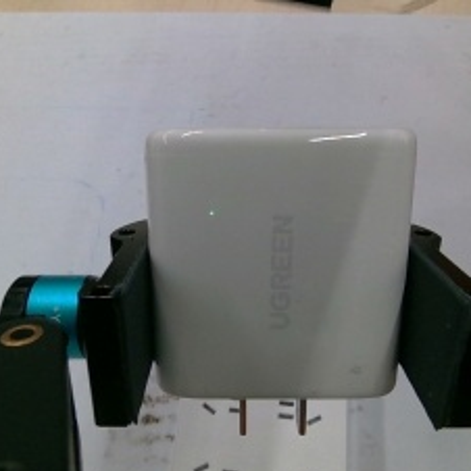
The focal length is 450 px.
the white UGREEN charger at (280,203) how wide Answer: 4.9 cm.
